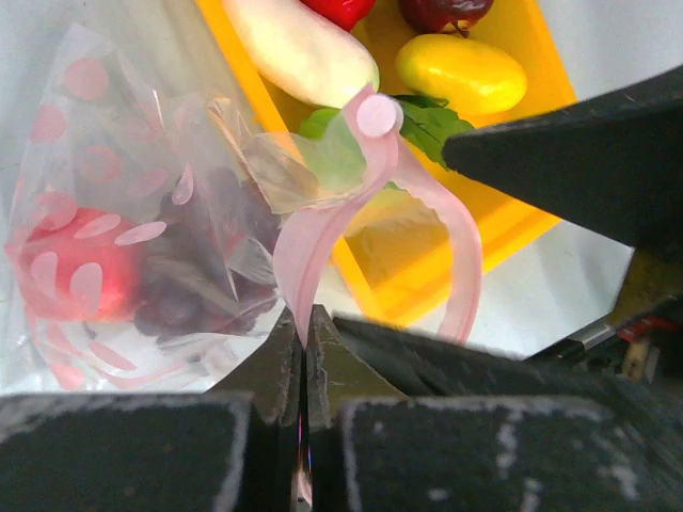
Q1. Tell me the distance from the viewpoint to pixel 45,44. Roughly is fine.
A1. That's 12 in.

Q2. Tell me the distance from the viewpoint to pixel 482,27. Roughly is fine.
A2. That's 16 in.

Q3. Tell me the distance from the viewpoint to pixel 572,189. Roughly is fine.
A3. That's 7 in.

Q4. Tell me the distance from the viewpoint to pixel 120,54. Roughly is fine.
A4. That's 13 in.

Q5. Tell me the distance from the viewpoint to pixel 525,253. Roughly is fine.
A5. That's 18 in.

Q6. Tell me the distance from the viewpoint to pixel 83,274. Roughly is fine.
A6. That's 12 in.

